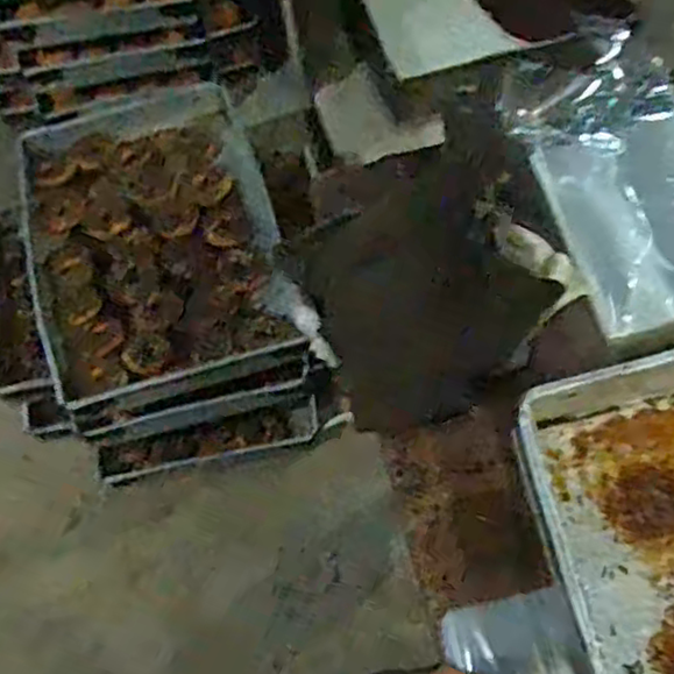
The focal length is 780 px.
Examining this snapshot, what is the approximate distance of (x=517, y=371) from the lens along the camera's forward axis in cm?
61.7

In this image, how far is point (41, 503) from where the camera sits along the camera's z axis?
1553mm

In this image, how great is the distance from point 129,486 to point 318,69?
1.157 meters

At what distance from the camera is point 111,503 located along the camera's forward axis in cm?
135.9

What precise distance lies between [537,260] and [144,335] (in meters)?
0.851

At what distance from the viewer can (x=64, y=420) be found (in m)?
1.429

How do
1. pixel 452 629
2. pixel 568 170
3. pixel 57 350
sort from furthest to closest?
1. pixel 57 350
2. pixel 568 170
3. pixel 452 629

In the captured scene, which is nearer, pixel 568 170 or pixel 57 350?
pixel 568 170

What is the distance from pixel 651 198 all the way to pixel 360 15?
62.04 inches

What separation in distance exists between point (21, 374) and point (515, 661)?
1113 millimetres

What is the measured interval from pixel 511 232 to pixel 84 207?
1.038 meters

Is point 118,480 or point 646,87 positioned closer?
point 646,87

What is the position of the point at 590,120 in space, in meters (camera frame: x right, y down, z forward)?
(0.216, -0.179, 0.679)

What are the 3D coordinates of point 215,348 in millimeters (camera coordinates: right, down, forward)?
(-195, 26, 1296)

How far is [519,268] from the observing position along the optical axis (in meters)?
0.630

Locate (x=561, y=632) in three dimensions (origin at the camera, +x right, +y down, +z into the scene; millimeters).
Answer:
(157, 207, 516)

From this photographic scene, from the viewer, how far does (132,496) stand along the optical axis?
135.8cm

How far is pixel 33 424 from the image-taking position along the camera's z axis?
1.414 metres

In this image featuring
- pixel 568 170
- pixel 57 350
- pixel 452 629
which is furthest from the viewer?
pixel 57 350

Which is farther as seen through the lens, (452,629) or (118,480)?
(118,480)

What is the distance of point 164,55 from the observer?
1802mm

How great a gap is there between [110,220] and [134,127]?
9.04 inches

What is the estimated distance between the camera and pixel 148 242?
143.7 cm
